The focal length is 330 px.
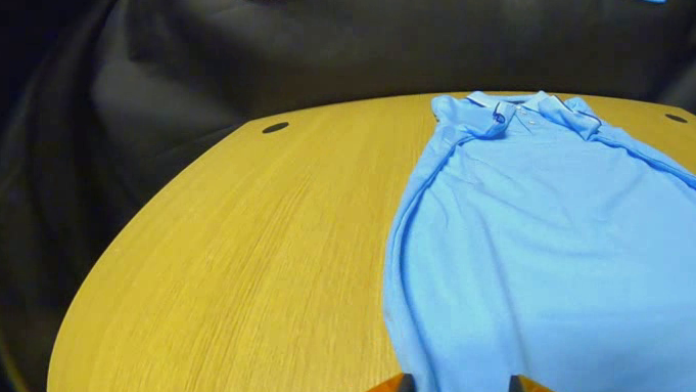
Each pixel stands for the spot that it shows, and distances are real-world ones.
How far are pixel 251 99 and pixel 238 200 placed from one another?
0.451 m

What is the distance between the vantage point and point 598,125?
31.8 centimetres

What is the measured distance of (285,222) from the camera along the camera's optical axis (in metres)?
0.293

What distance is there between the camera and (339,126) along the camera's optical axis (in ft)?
1.753

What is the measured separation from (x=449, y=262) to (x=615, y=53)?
2.351 feet

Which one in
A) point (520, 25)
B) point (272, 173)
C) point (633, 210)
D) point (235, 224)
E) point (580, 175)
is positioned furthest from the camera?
point (520, 25)

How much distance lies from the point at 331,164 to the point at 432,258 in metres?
0.218

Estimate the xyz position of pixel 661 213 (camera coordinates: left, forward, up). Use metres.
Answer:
(-0.255, 0.180, -0.003)

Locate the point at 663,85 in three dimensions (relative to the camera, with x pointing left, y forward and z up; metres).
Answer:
(-0.708, 0.483, 0.376)

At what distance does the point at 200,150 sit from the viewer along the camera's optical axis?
0.758 meters

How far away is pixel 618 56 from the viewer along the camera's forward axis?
1.608 ft

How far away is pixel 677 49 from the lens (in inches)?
16.30

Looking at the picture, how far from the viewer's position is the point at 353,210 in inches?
11.19

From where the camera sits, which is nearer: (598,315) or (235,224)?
(598,315)

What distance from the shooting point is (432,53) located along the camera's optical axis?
1.983 feet

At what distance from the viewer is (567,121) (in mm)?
364

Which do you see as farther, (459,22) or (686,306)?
(459,22)

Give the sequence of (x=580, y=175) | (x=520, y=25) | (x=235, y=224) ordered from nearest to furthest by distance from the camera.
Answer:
(x=580, y=175)
(x=235, y=224)
(x=520, y=25)

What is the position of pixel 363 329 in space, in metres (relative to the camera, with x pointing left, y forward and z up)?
(-0.005, 0.169, -0.083)

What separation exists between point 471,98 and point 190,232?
48.7 cm

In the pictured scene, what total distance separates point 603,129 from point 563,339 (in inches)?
13.96

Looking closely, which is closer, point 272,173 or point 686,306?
point 686,306

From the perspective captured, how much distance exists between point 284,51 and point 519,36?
1.574ft
